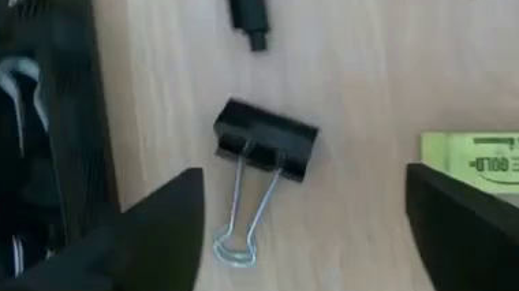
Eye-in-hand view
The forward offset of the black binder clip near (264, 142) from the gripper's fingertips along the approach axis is 36 millimetres.
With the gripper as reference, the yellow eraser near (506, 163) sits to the right.
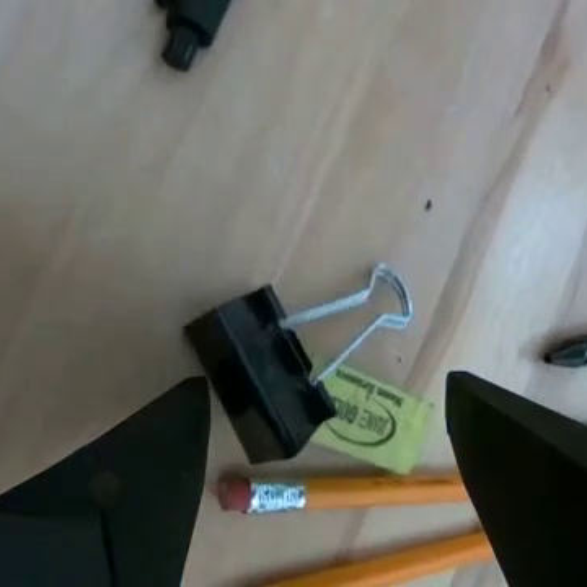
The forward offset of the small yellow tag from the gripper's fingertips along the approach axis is 13 millimetres.
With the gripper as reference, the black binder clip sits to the left.
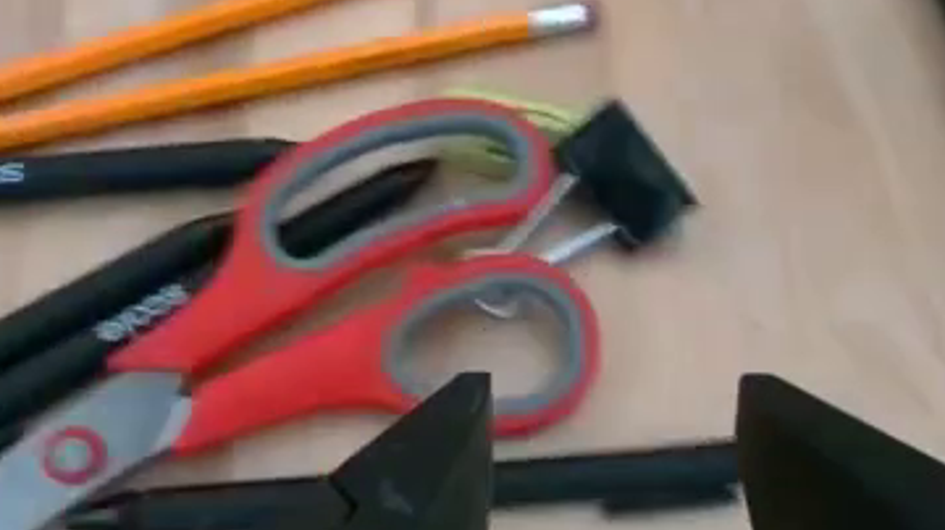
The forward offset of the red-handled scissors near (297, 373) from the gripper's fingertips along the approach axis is 55 millimetres.
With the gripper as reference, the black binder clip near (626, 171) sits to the right.
